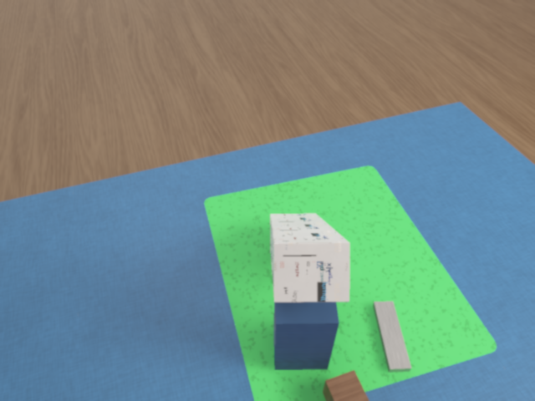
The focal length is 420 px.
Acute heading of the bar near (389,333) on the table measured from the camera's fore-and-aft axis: 2°
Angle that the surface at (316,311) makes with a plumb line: 90°
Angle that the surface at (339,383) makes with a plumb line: 90°
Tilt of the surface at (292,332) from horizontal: 90°
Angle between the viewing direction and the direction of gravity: 44°
